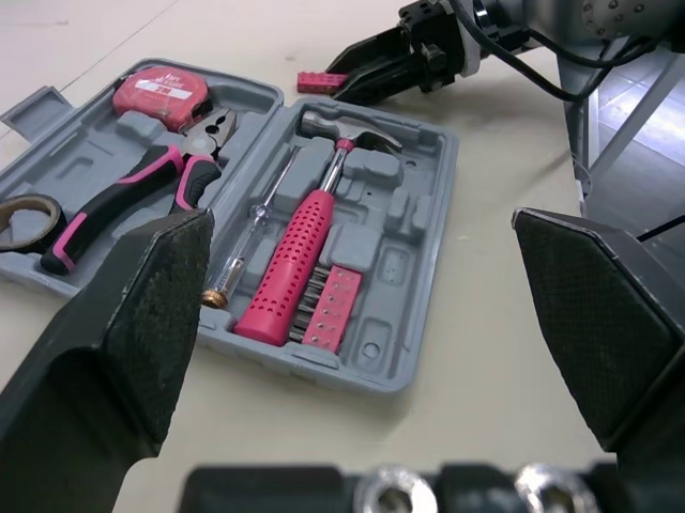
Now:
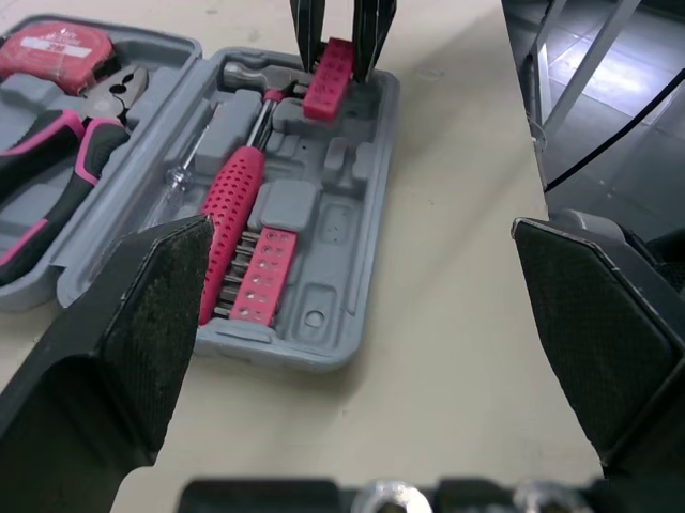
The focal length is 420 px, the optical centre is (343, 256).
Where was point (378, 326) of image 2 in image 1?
[428, 363]
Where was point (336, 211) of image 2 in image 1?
[394, 254]
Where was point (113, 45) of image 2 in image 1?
[209, 89]
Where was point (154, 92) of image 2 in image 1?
[243, 134]
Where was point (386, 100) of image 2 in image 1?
[445, 156]
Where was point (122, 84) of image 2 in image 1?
[215, 125]
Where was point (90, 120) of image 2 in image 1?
[189, 156]
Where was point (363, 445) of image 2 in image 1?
[410, 466]
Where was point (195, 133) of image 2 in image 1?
[275, 173]
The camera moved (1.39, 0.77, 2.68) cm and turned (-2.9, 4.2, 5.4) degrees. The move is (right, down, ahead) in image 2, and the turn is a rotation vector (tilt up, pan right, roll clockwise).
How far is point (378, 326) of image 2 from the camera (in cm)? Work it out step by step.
In image 1: (428, 363)
Lens distortion: small
Corrected for the turn = (428, 363) rotated by (2.9, -4.2, -5.4) degrees = (404, 333)
Shift in x = 404 - 378 = 26 px
Pixels from centre = 404 - 343 = 61 px
Depth = (focal length * move right - pixels from centre * move ahead) / shift = (420 * 1.39 - 61 * 2.68) / 26 = (583.8 - 163.48) / 26 = 420.32 / 26 = 16.2 cm
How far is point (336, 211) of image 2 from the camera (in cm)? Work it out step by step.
In image 1: (394, 254)
Lens distortion: small
Corrected for the turn = (394, 254) rotated by (2.9, -4.2, -5.4) degrees = (362, 229)
Shift in x = 362 - 336 = 26 px
Pixels from centre = 362 - 343 = 19 px
Depth = (focal length * move right - pixels from centre * move ahead) / shift = (420 * 1.39 - 19 * 2.68) / 26 = (583.8 - 50.92) / 26 = 532.88 / 26 = 20.5 cm
